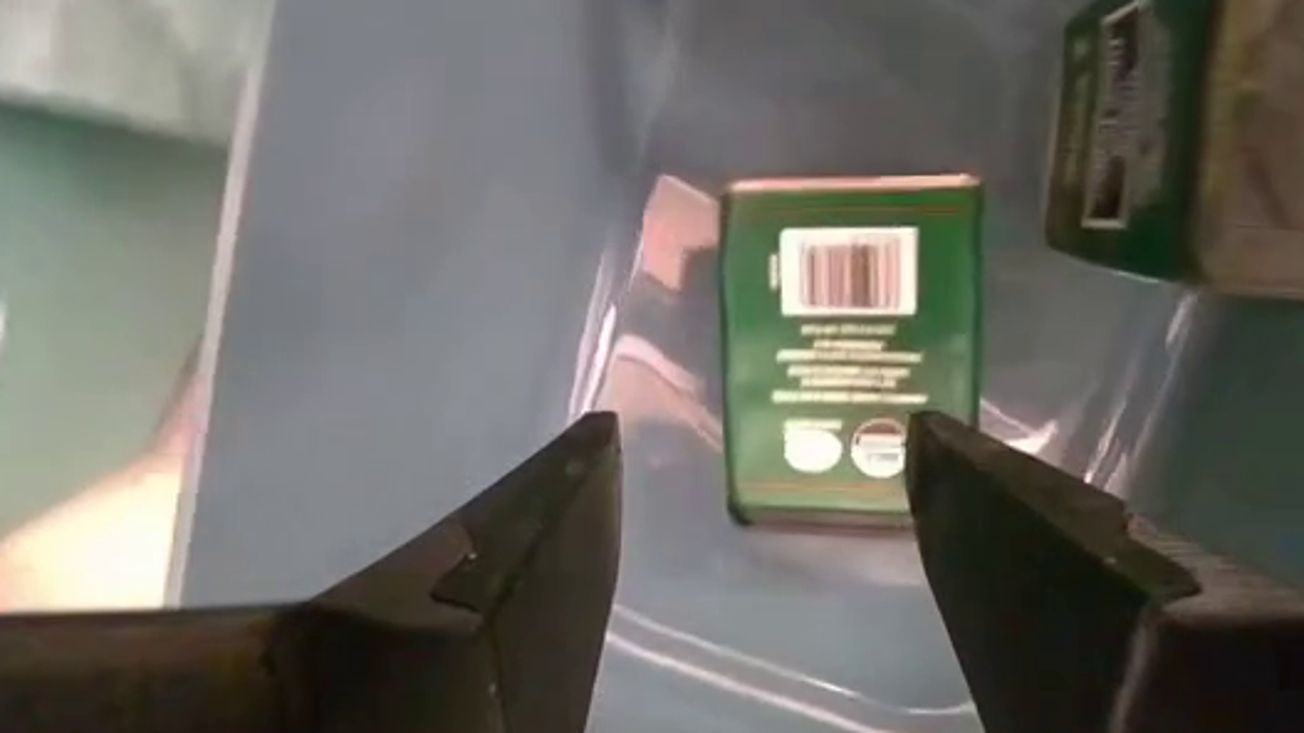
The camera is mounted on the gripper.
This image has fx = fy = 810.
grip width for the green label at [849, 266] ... 2.3 in
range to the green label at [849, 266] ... 7.1 in
